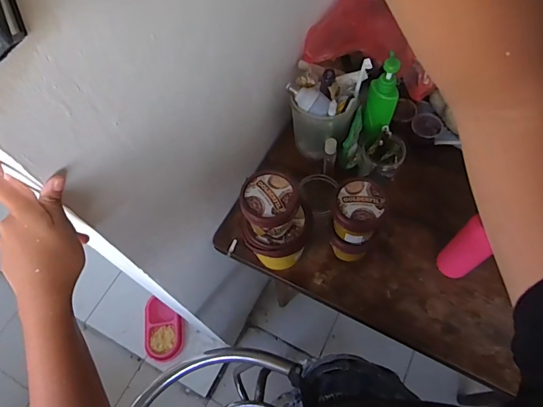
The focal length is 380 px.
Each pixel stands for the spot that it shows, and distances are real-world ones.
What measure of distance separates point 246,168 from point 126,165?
0.404 metres

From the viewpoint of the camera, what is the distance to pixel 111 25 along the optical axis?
0.377 m

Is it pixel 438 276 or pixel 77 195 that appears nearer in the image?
pixel 77 195

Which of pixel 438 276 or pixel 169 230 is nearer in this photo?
pixel 169 230

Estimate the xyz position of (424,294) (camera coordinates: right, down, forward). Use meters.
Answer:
(0.301, 0.180, 0.747)

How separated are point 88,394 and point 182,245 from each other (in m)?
0.382

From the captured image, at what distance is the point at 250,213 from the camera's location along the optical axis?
59.8 centimetres

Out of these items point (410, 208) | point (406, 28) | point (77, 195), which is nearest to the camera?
point (406, 28)

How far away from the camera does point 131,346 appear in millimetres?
1541

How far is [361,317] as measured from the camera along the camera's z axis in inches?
29.70

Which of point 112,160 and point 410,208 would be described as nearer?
point 112,160

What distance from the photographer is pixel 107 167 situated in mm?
448

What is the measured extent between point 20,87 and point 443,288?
74.6 centimetres

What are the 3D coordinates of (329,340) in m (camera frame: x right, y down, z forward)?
(0.228, 0.540, 1.493)

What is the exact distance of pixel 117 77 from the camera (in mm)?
411

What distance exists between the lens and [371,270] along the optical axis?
0.783 m

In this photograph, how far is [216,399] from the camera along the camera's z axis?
1.461m

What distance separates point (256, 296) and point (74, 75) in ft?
4.242

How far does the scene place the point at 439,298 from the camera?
0.741 metres

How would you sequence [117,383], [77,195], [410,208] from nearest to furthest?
[77,195] < [410,208] < [117,383]

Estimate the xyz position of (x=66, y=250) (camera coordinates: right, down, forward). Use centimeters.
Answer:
(-19.5, 4.5, 35.9)

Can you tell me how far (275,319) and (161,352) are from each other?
465 mm
